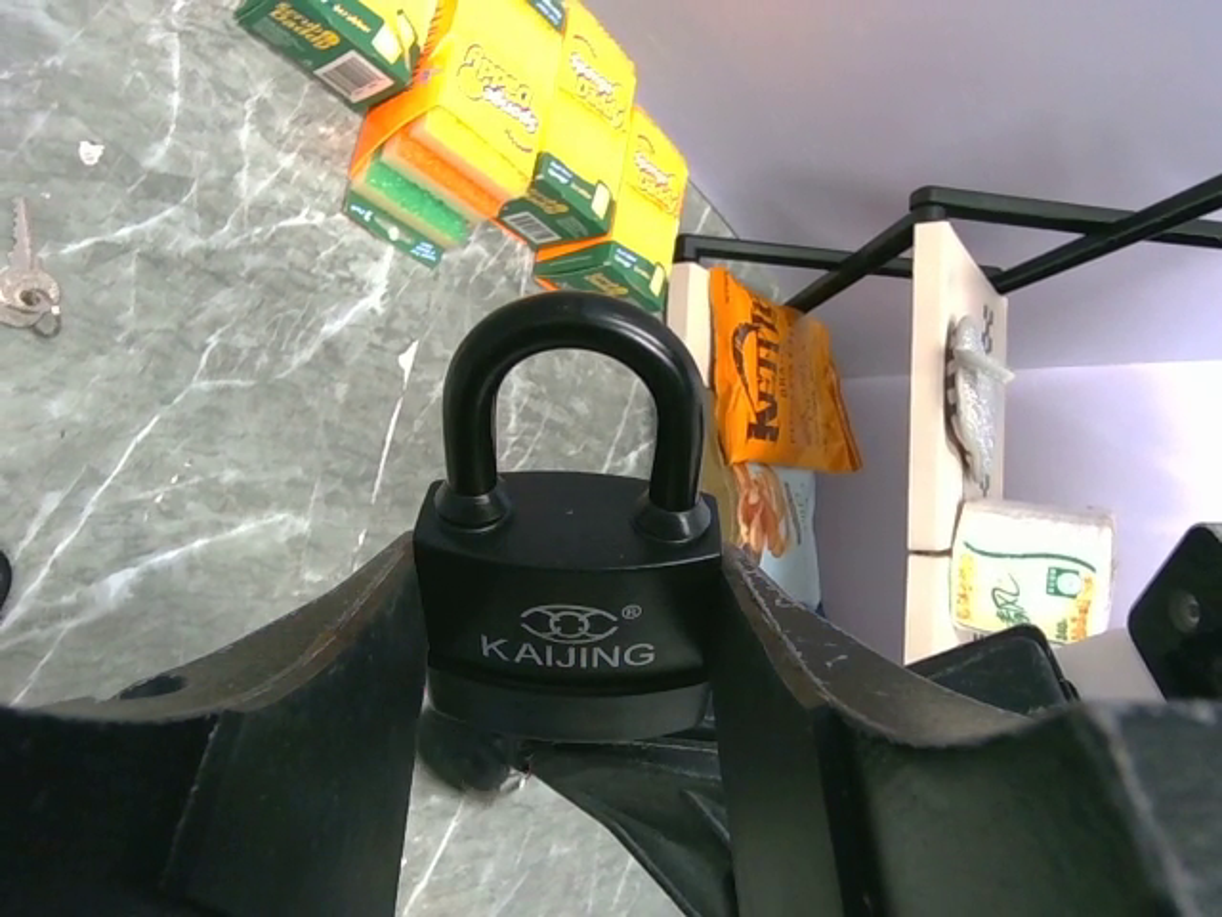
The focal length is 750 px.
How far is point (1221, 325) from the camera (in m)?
0.701
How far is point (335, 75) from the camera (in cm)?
37.9
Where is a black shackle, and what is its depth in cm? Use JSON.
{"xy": [562, 319], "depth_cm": 10.9}
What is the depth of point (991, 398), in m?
0.537
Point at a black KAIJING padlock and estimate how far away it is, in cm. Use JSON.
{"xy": [569, 583], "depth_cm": 12.2}
